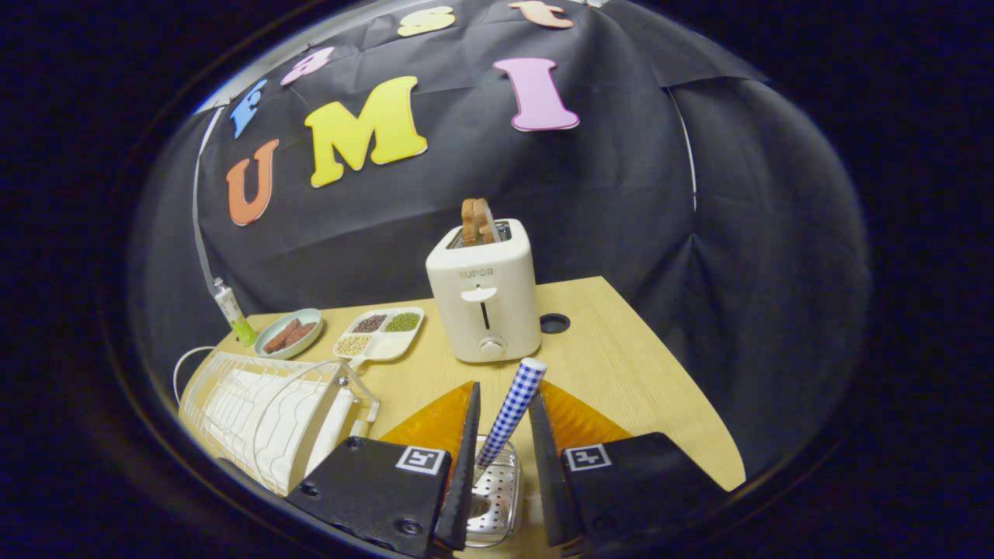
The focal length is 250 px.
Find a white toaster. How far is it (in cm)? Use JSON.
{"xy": [481, 276], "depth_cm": 24.2}
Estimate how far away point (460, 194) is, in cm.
51.2
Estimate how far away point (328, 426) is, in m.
0.197
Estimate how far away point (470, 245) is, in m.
0.301
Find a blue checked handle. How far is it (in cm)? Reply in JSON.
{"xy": [530, 373], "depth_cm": 10.8}
